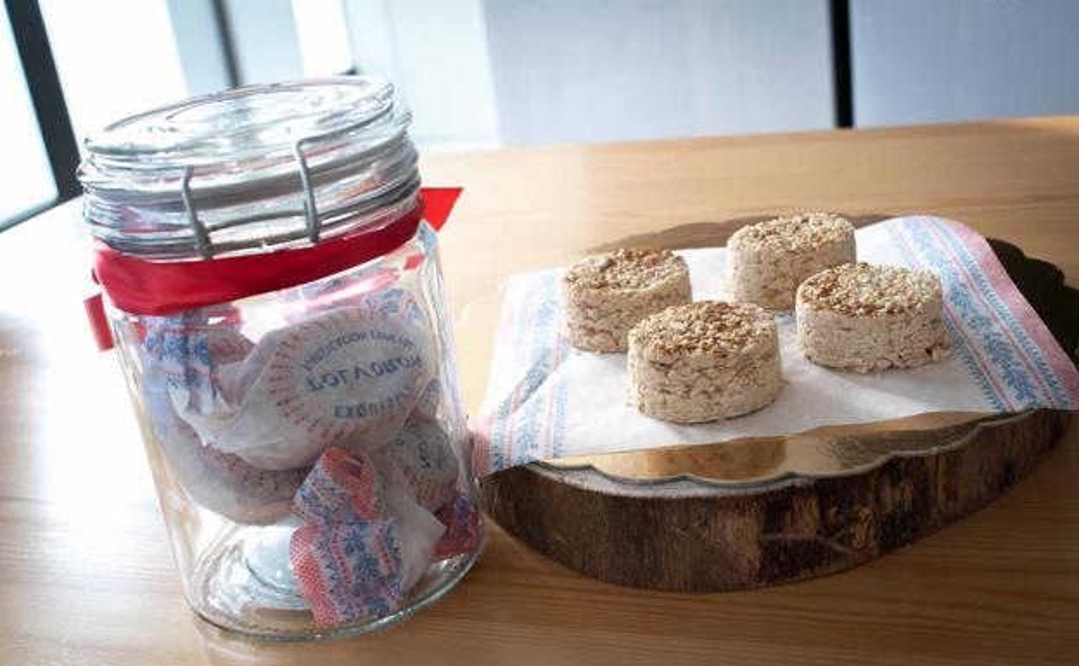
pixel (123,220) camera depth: 518 mm
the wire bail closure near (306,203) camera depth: 507 mm
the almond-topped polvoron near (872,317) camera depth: 636 mm
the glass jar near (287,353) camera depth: 514 mm
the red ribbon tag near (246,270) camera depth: 511 mm
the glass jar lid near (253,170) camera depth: 507 mm
